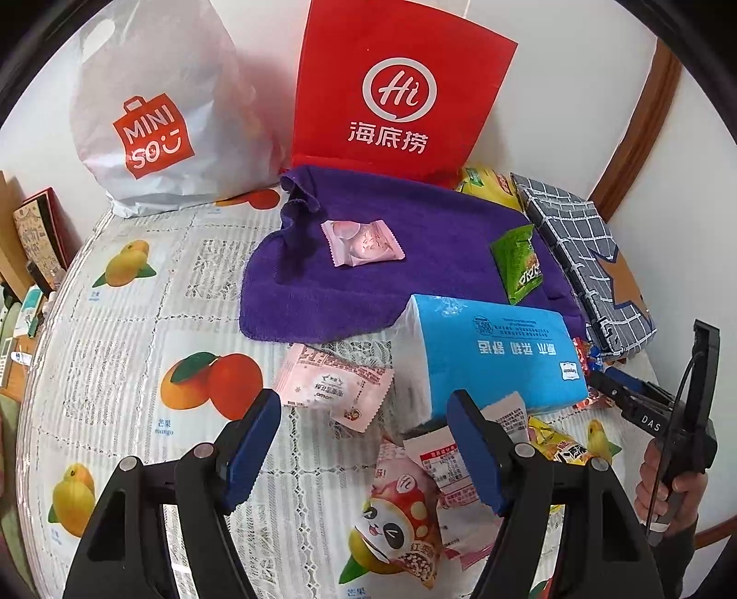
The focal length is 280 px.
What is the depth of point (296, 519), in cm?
14.4
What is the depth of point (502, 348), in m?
0.176
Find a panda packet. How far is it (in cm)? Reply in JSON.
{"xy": [401, 530], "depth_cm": 11.4}
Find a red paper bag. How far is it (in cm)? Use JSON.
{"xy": [396, 92], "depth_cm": 24.0}
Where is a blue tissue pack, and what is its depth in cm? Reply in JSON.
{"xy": [488, 350], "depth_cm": 17.3}
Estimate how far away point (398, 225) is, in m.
0.325
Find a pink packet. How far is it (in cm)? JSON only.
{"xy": [336, 383], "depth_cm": 18.4}
